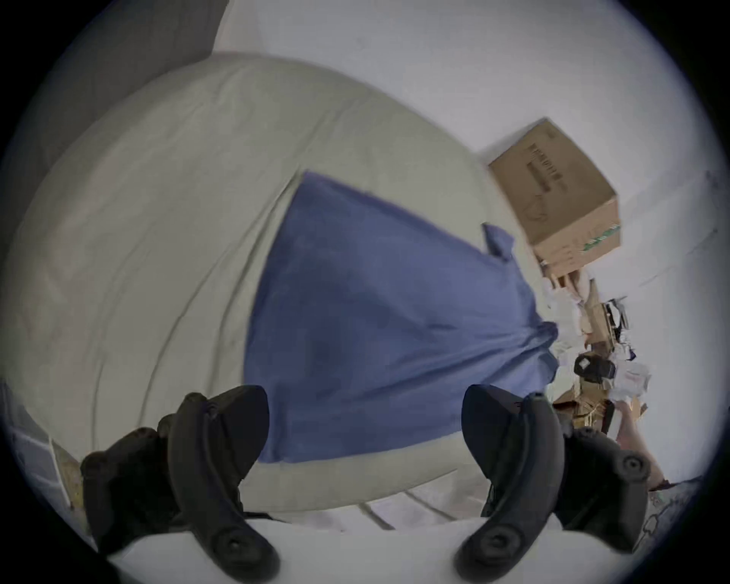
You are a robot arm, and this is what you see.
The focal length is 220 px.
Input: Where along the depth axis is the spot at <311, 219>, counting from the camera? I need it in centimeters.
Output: 23.3
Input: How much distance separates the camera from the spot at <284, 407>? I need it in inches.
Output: 5.9
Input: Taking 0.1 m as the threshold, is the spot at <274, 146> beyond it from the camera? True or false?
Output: true
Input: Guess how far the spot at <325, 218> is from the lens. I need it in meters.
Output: 0.244
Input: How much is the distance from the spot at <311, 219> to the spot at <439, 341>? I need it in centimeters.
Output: 21.3
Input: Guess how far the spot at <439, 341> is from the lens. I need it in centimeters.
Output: 25.8
